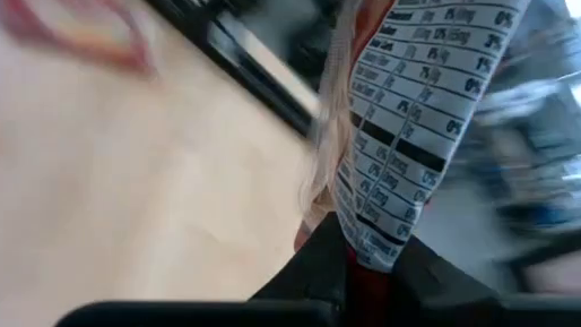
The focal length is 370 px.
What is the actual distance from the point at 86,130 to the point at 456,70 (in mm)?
408

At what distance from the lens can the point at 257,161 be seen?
1.904ft

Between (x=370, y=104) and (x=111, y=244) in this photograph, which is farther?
(x=111, y=244)

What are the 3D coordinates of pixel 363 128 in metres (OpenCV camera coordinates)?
(0.017, -0.008, 0.084)

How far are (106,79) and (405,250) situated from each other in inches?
17.90

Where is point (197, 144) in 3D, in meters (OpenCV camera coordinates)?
(-0.125, -0.026, 0.504)

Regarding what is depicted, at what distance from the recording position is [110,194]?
0.38 meters

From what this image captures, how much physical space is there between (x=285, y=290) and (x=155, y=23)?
0.59m

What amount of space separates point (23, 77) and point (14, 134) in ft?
0.22

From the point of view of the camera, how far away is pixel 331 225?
92mm

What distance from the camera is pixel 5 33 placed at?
0.38 meters

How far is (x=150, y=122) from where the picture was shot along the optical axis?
463 mm

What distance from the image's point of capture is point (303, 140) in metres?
0.72

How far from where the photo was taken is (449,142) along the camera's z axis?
0.218ft

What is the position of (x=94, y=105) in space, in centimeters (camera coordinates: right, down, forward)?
(-21.5, -6.4, 41.5)

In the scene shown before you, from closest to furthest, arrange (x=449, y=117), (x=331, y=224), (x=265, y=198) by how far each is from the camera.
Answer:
(x=449, y=117)
(x=331, y=224)
(x=265, y=198)

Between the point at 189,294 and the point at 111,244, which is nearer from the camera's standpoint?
the point at 111,244

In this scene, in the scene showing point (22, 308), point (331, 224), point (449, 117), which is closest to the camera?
point (449, 117)

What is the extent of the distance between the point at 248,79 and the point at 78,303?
44.0 cm

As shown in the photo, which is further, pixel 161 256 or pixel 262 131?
pixel 262 131

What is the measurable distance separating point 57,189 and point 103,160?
0.191 feet

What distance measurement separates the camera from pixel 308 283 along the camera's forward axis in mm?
64

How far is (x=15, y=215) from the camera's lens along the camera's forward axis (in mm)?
310
